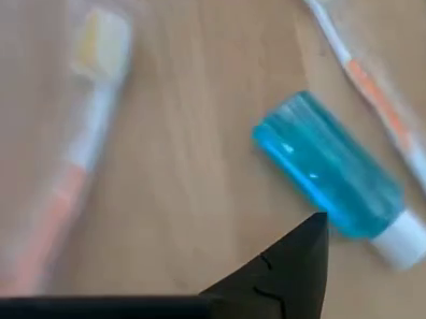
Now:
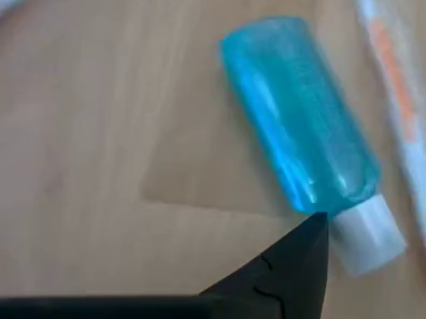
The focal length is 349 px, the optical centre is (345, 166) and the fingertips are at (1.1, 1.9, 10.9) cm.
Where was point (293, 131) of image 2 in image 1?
[328, 182]
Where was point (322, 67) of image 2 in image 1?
[330, 124]
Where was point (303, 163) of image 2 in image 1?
[341, 202]
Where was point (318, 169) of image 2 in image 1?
[354, 204]
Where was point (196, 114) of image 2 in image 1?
[250, 189]
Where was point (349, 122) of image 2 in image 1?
[367, 163]
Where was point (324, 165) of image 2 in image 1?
[357, 201]
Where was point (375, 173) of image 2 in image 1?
[397, 193]
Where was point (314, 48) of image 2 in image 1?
[318, 109]
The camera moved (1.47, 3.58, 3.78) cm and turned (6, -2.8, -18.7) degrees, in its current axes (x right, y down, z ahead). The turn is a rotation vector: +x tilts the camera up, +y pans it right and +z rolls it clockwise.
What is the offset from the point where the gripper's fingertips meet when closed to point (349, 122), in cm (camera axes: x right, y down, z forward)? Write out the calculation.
Same point in image 1: (367, 163)
Lens distortion: small
Without the rotation = (367, 163) rotated by (-6, 2.8, 18.7) degrees = (378, 209)
Parallax in y = 209 - 122 = 87 px
Pixels from centre = 209 - 166 = 43 px
Depth = (focal length * move down - pixels from centre * move ahead) / parallax = (349 * 3.58 - 43 * 3.78) / 87 = (1249.42 - 162.54) / 87 = 1086.88 / 87 = 12.5 cm
Right of the camera = (x - centre x) * depth / focal length = (349 - 345) * 12.5 / 349 = 0.1 cm
Down from the camera = (y - centre y) * depth / focal length = (122 - 166) * 12.5 / 349 = -1.6 cm
From the fingertips = (right, down, depth) - fingertips = (0.1, -1.6, 12.5) - (1.1, 1.9, 10.9) = (-1.0, -3.5, 1.6) cm
Is that point where the fingertips would close? no
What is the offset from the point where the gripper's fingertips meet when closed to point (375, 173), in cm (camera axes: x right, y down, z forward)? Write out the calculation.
Same point in image 1: (397, 193)
Lens distortion: small
Without the rotation = (397, 193) rotated by (-6, 2.8, 18.7) degrees = (398, 248)
Parallax in y = 248 - 173 = 75 px
Pixels from centre = 248 - 166 = 82 px
Depth = (focal length * move down - pixels from centre * move ahead) / parallax = (349 * 3.58 - 82 * 3.78) / 75 = (1249.42 - 309.96) / 75 = 939.46 / 75 = 12.5 cm
Right of the camera = (x - centre x) * depth / focal length = (375 - 345) * 12.5 / 349 = 1.1 cm
Down from the camera = (y - centre y) * depth / focal length = (173 - 166) * 12.5 / 349 = 0.3 cm
From the fingertips = (right, down, depth) - fingertips = (1.1, 0.3, 12.5) - (1.1, 1.9, 10.9) = (0.0, -1.6, 1.6) cm
Is that point where the fingertips would close? no
